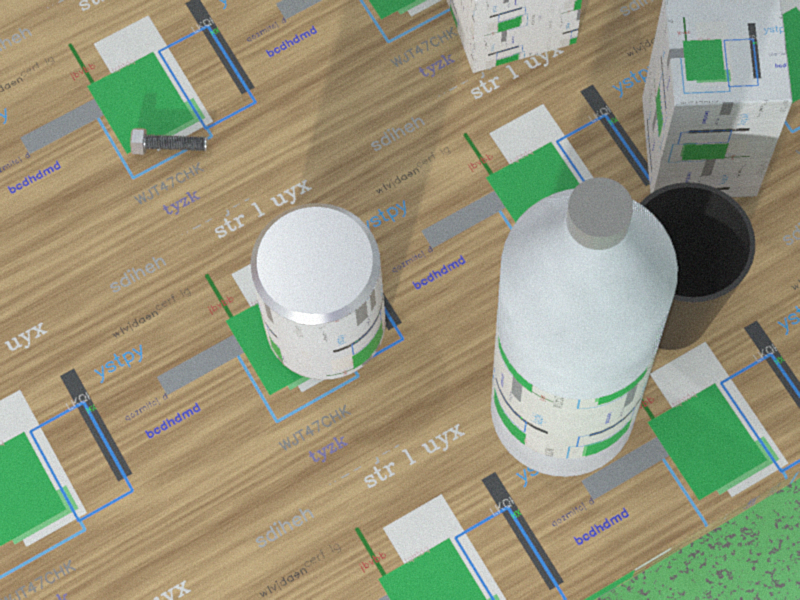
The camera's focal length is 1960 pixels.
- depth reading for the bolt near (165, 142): 124.9 cm
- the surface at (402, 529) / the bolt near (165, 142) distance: 29.3 cm
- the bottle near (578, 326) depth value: 95.1 cm
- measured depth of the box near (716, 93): 111.3 cm
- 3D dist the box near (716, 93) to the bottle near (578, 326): 22.8 cm
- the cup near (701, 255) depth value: 118.2 cm
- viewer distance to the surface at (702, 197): 112.6 cm
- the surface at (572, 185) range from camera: 124.5 cm
